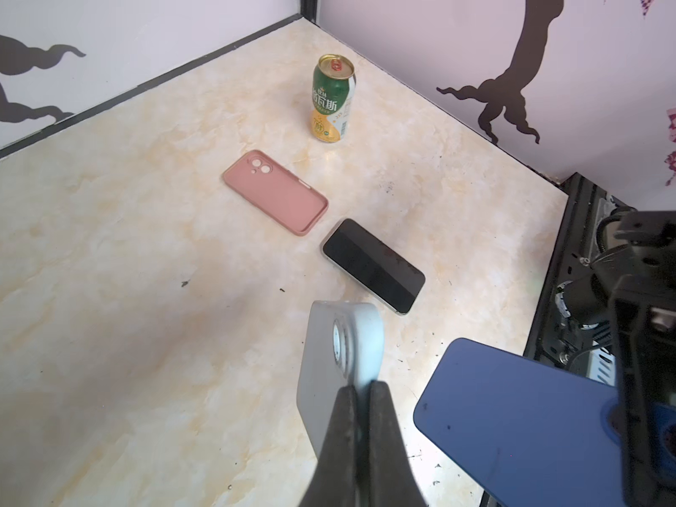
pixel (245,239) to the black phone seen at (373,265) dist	18.1 cm
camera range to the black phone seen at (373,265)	40.5 cm
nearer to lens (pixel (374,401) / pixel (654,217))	pixel (374,401)
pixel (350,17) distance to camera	68.5 cm
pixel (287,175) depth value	45.3 cm
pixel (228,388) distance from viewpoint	32.2 cm
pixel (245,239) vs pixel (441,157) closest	pixel (245,239)
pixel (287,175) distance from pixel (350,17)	50.3 cm
